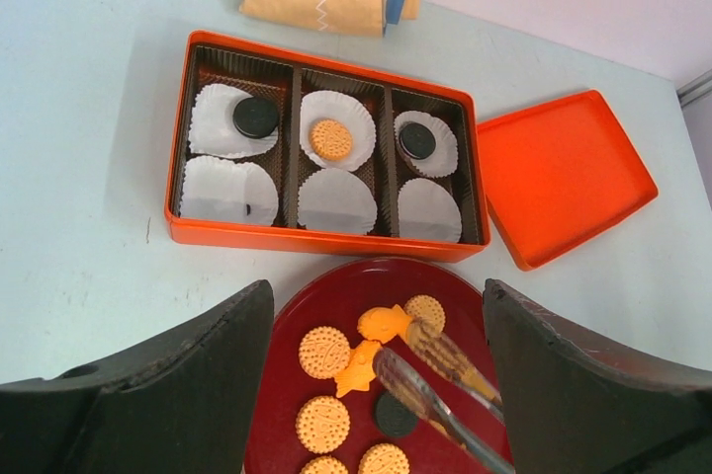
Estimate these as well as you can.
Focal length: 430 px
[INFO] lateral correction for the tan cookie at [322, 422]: left
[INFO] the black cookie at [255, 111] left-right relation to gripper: left
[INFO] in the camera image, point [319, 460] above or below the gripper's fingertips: below
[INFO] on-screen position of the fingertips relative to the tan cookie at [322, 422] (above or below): above
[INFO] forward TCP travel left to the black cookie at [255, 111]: 0.309 metres
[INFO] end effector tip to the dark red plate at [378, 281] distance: 0.304 metres
